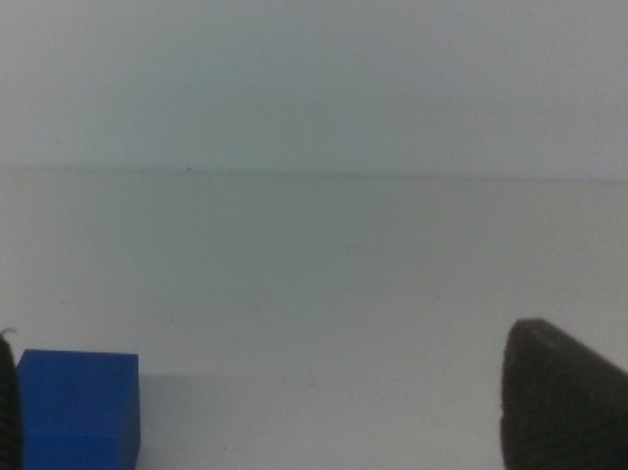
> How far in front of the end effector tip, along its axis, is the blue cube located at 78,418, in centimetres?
15.7cm
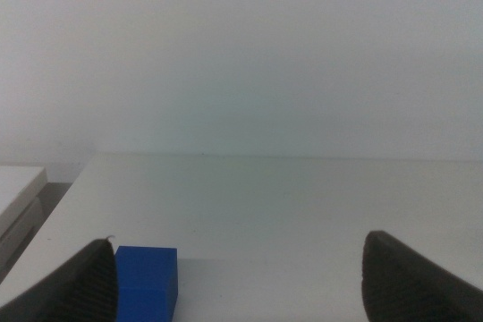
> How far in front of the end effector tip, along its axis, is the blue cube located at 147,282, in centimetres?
15.6cm
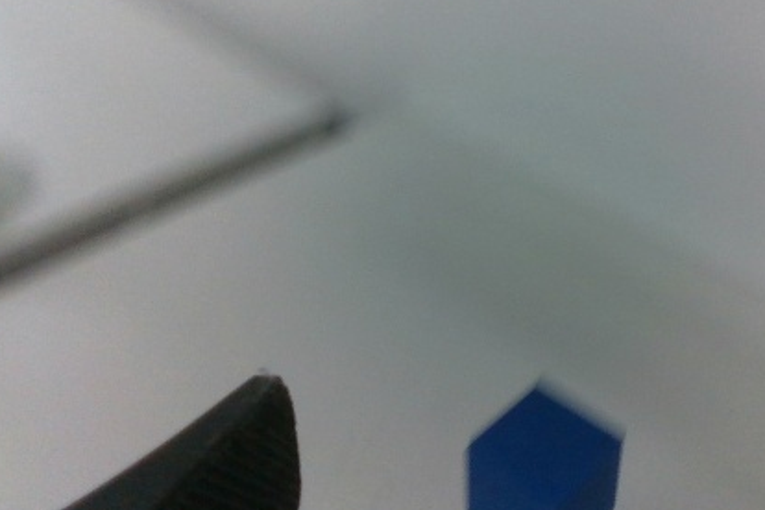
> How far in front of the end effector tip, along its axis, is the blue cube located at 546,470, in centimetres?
18.3cm
